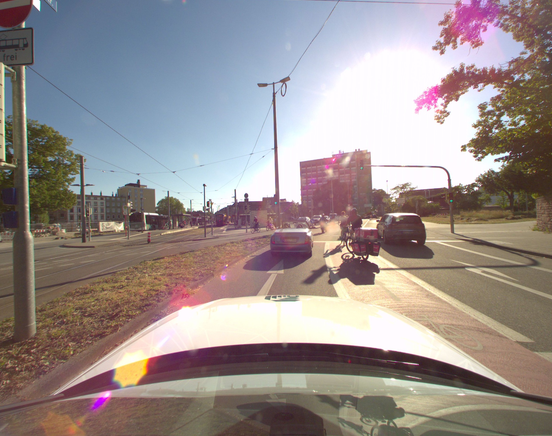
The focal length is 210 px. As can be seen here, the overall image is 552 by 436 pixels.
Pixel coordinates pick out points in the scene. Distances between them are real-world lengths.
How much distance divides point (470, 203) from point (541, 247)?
80.7 meters

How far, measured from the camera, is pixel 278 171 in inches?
652

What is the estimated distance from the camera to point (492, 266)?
19.8 ft

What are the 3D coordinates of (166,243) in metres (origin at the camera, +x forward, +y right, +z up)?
(15.54, -8.02, -1.84)

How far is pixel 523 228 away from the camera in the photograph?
52.0 feet

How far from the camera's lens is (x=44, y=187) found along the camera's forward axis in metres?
35.7

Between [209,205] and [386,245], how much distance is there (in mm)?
16875

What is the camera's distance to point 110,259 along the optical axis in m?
9.31

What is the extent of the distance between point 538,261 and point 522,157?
897cm

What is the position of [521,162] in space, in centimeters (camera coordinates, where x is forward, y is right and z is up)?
(1207, 1441, 321)

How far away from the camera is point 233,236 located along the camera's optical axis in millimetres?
19536

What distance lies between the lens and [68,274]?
6.68m

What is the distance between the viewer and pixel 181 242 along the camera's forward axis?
16.3 meters

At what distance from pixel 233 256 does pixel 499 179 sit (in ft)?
60.1

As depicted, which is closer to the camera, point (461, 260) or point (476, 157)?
point (461, 260)

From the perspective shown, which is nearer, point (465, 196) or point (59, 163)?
point (59, 163)

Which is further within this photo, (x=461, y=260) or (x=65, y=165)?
(x=65, y=165)

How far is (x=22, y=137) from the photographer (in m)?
2.56

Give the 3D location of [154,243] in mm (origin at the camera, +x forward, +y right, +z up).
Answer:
(15922, -9099, -1884)

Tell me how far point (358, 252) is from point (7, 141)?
7.70m

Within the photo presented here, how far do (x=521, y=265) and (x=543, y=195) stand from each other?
1089cm

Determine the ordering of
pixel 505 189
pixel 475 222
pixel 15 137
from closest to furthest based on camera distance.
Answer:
pixel 15 137
pixel 505 189
pixel 475 222

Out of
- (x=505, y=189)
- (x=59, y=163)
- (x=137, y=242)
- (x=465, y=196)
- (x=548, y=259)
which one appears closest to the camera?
(x=548, y=259)
